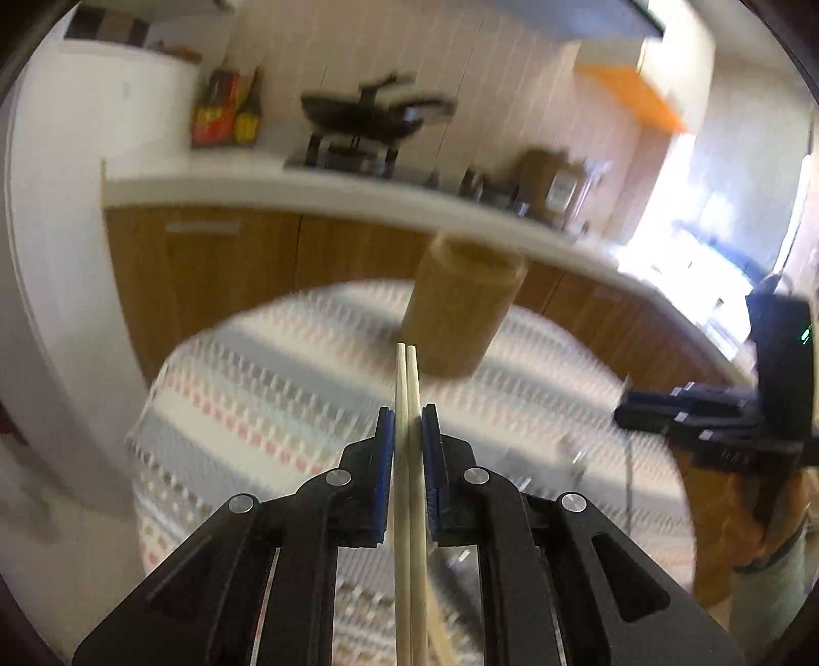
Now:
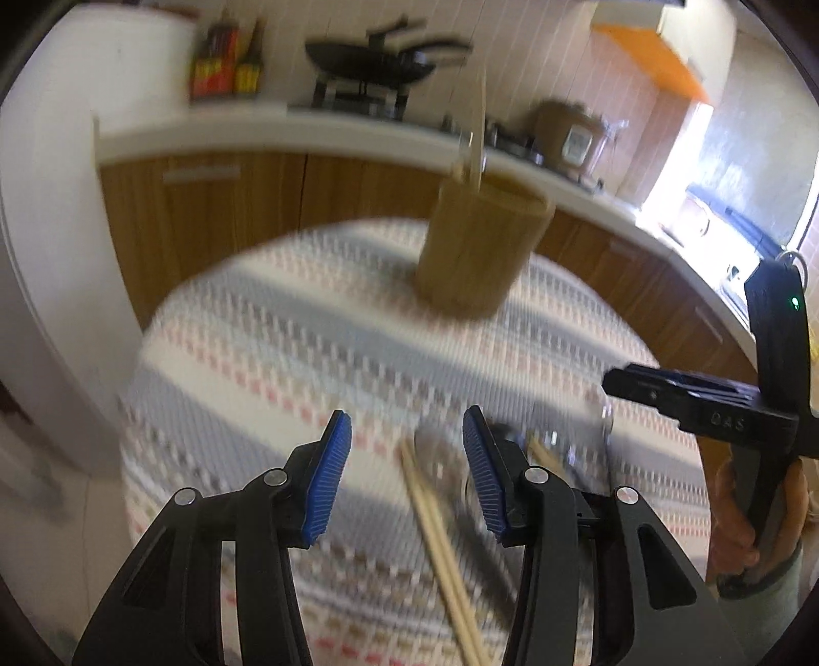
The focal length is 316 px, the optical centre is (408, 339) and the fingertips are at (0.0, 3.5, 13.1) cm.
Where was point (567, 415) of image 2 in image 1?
[541, 462]
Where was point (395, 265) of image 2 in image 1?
[382, 326]
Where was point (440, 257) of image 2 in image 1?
[422, 319]
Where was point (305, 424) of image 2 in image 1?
[300, 473]
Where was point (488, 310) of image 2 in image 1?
[468, 368]
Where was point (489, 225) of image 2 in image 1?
[465, 290]
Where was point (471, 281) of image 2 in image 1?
[450, 342]
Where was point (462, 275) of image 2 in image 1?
[442, 337]
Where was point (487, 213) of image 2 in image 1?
[463, 280]
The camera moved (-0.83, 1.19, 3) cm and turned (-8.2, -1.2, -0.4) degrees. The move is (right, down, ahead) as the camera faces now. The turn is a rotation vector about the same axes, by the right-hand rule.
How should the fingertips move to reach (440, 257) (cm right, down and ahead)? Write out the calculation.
In image 1: (422, 319)
Lens distortion: too large to triangulate
Depth ≈ 25.9 cm
Right of the camera ≈ 2.7 cm
Down from the camera ≈ -6.9 cm
Offset = (right, down, depth) − fingertips = (2.7, -6.9, 25.9) − (0.0, 3.5, 13.1) = (2.7, -10.4, 12.8) cm
Between the fingers? no
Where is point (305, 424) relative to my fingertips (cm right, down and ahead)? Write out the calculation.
In image 1: (300, 473)
Lens distortion: too large to triangulate
Depth ≈ 18.4 cm
Right of the camera ≈ -6.4 cm
Down from the camera ≈ 5.2 cm
Offset = (right, down, depth) − fingertips = (-6.4, 5.2, 18.4) − (0.0, 3.5, 13.1) = (-6.4, 1.7, 5.3) cm
Between the fingers? no
